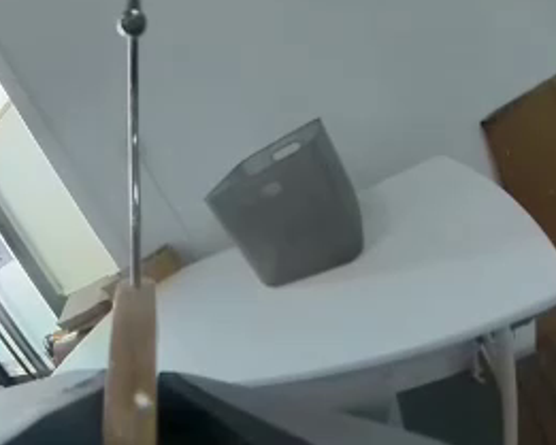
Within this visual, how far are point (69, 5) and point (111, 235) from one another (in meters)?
0.99

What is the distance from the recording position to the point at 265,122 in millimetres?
1074

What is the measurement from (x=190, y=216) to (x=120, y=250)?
37.9 cm

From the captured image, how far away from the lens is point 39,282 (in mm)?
1707

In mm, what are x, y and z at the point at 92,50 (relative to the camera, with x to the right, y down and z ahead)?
(-643, -670, 970)

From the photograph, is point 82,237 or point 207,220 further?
point 82,237

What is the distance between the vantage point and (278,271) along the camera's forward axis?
69.7cm

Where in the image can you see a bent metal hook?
(133, 141)

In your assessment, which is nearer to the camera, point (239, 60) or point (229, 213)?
point (229, 213)

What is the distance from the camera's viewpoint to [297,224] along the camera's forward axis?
0.64 meters

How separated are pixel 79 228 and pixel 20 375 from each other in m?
2.04

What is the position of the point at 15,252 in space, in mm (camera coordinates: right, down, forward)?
(-1687, 221, 1623)

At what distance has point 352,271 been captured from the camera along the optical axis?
643mm

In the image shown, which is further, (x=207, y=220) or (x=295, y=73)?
(x=207, y=220)

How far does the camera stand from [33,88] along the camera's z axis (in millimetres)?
1014

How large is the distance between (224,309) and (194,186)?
1.874 feet

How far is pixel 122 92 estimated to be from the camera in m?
1.03

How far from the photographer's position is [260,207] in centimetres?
63.1
